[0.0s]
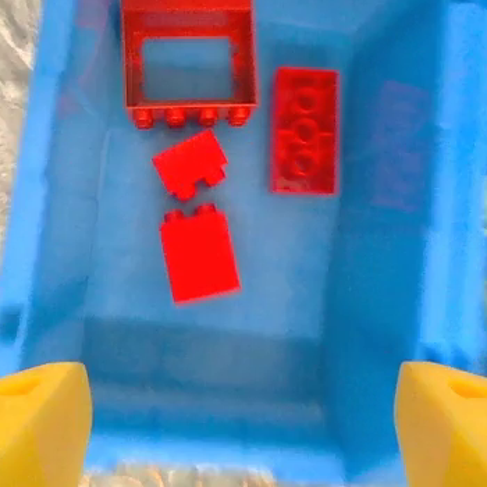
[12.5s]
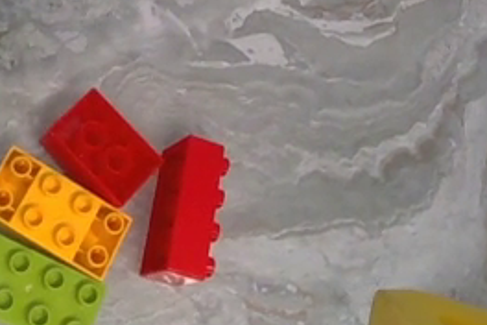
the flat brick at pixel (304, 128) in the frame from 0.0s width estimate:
33 mm.
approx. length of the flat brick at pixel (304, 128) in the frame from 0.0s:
64 mm.
